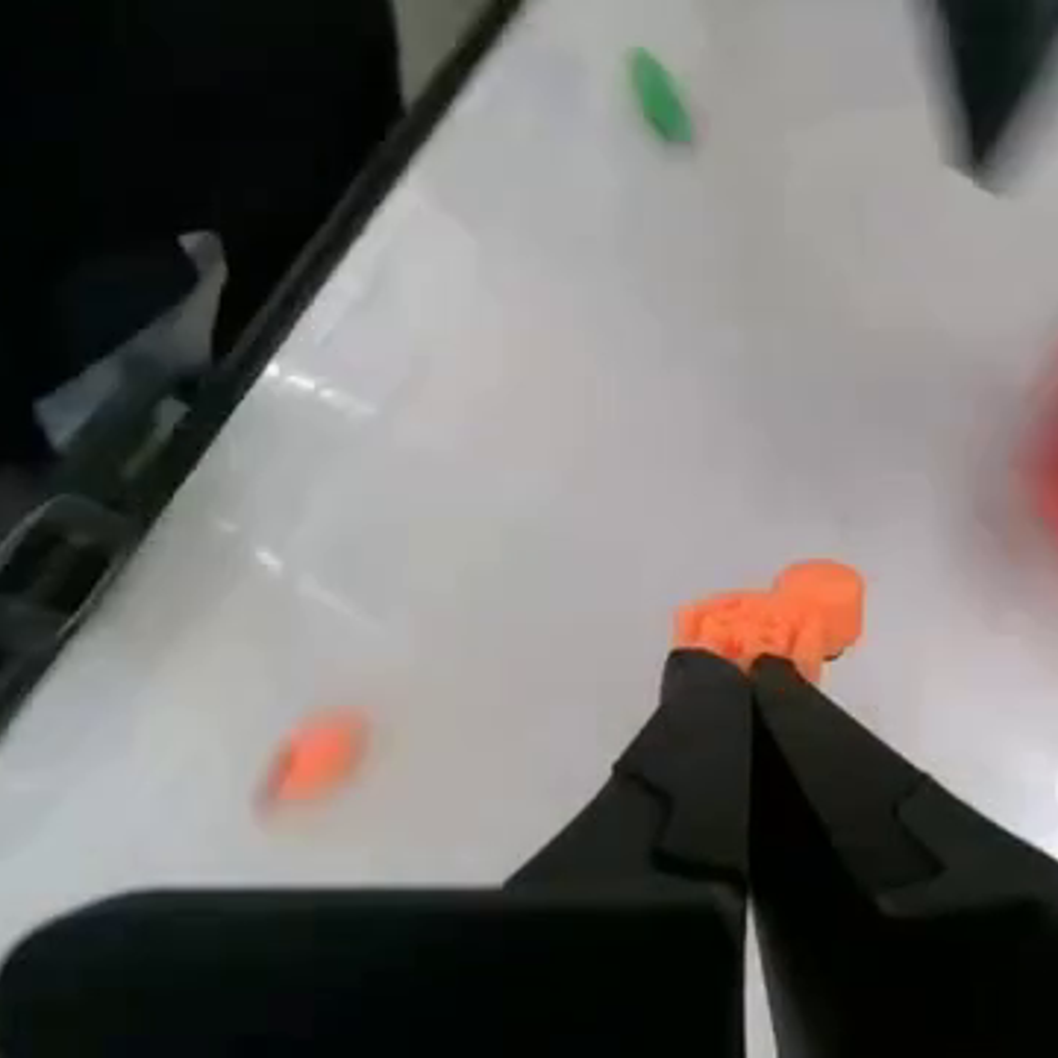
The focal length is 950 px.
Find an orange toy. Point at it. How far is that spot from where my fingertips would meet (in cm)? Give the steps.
Where the fingertips would meet: pixel (738, 696), depth ≈ 10.9 cm
Orange toy: pixel (321, 753), depth ≈ 31.9 cm
Ahead = object depth - fingertip depth = 31.9 - 10.9 = 21.0 cm
Right of the fingertips ≈ -12.0 cm
Down from the fingertips ≈ 5.5 cm
Straight-line distance = sqrt(ahead^2 + right^2 + down^2) = sqrt(21.0^2 + (-12.0)^2 + 5.5^2) = 24.8 cm
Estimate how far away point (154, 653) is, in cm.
33.7
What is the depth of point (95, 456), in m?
0.334
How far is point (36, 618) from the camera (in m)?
0.323
